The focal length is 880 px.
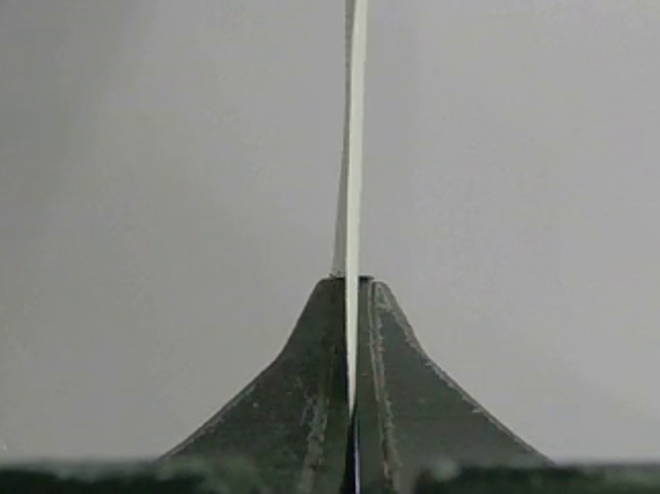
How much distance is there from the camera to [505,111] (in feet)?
2.223

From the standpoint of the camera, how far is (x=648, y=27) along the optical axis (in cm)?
68.4

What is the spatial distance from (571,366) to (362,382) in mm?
598

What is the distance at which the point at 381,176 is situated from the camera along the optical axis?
0.672 meters

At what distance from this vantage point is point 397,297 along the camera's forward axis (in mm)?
667

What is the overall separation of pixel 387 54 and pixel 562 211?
0.183 meters

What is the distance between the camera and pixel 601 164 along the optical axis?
67.6 centimetres

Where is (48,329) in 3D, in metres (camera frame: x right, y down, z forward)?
(-0.207, 0.060, 0.662)

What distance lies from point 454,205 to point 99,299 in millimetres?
276

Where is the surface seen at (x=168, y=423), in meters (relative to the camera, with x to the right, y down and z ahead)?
(-0.111, 0.122, 0.626)

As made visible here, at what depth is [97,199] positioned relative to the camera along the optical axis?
0.668 meters

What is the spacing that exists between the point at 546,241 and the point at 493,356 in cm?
9.6

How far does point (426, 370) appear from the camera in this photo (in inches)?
4.05

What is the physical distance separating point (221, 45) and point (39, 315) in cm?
24.4

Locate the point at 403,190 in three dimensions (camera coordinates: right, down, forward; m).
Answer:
(0.057, -0.044, 0.672)

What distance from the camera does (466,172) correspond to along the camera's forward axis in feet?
2.210

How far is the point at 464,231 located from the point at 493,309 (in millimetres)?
63

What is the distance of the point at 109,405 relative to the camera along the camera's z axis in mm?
660
